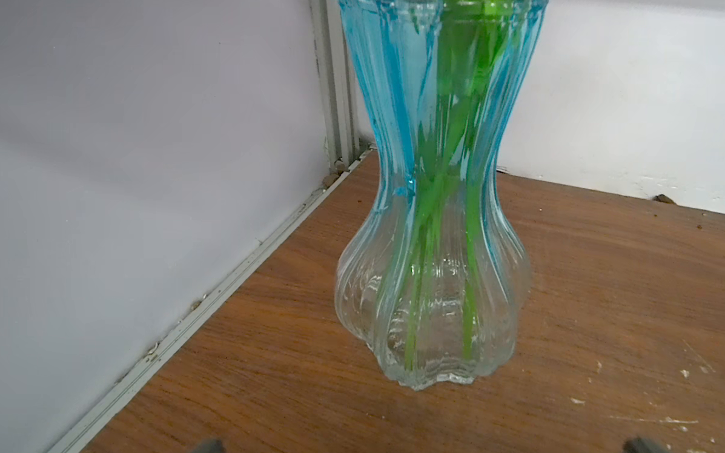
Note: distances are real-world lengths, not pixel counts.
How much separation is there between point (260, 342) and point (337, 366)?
0.056 meters

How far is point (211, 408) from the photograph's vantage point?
0.248 m

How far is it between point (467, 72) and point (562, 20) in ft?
0.963

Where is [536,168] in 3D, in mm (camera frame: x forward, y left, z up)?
(433, -195, 61)

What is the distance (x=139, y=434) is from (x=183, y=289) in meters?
0.127

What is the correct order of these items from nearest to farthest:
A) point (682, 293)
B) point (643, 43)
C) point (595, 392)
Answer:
point (595, 392)
point (682, 293)
point (643, 43)

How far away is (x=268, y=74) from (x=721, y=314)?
412 millimetres

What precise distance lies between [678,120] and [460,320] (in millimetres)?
329

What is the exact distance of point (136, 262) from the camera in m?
0.312

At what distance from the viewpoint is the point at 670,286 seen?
0.933ft

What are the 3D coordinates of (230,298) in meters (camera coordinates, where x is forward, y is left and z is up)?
(0.314, 0.093, -0.049)

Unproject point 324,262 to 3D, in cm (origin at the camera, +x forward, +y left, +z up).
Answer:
(33.7, 2.8, -2.7)

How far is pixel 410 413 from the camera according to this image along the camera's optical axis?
0.230m

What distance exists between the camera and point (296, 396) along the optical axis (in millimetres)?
247

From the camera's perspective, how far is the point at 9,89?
0.236 m

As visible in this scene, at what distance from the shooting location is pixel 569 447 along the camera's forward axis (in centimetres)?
20.5

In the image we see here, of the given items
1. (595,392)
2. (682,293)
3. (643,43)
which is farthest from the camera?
(643,43)

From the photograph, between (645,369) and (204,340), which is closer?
(645,369)

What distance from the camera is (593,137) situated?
39.5cm

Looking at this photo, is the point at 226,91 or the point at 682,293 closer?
the point at 682,293

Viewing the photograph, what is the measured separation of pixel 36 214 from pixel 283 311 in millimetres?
147

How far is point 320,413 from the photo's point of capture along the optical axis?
0.237 metres
